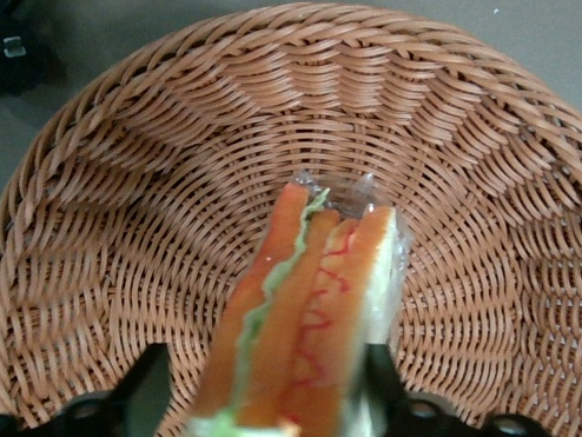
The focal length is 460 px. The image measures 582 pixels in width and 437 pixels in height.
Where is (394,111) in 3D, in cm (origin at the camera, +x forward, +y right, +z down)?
(20.9, 4.8, -4.9)

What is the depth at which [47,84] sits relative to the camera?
0.767ft

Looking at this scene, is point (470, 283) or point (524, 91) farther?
point (470, 283)

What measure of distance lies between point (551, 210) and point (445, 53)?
3.33 inches

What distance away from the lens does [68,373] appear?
0.229 m

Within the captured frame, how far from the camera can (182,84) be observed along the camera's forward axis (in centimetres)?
18.7

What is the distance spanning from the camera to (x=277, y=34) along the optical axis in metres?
0.173

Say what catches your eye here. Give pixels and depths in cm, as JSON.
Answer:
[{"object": "basket", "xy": [101, 233], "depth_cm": 22.6}, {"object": "sandwich", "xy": [308, 333], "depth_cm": 14.2}]

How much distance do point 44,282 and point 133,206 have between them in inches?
2.05

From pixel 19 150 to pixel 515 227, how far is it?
25.5 centimetres

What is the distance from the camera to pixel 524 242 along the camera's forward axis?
0.716 feet

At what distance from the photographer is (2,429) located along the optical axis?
10.6 cm

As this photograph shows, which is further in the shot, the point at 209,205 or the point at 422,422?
the point at 209,205

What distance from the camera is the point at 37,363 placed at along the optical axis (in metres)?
0.215

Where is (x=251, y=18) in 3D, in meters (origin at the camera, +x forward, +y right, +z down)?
(0.172, -0.015, -0.076)

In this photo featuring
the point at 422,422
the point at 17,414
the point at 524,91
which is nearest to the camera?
the point at 422,422

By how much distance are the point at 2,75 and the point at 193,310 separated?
14.1 cm

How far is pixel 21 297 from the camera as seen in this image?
0.204 meters
